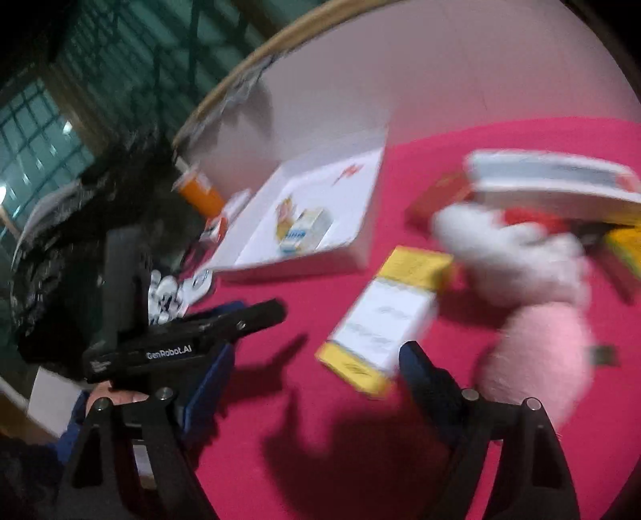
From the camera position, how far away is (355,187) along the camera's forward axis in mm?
355

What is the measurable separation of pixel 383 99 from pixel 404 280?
0.346 meters

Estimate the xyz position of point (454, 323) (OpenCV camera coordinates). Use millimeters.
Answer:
(99, 34, 157)

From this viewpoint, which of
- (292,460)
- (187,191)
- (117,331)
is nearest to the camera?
(117,331)

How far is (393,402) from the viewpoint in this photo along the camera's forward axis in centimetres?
14.6

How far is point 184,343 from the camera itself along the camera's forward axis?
5.02 inches

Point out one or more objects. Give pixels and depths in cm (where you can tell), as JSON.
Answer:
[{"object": "yellow-white box", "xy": [384, 315], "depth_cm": 16.9}, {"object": "pink plush", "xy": [537, 352]}]

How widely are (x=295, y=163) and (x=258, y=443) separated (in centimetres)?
50.5

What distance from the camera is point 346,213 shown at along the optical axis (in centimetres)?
32.1

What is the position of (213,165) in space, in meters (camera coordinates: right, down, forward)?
(-0.276, -0.295, 0.567)

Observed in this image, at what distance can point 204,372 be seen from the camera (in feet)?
0.283

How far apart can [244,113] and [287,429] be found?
0.551 meters

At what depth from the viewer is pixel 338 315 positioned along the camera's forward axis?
224mm

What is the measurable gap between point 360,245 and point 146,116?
110.5 centimetres

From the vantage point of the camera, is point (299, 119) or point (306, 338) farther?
point (299, 119)

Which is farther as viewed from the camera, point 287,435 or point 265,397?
point 265,397

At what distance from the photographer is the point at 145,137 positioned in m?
0.458

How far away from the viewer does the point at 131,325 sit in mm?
126
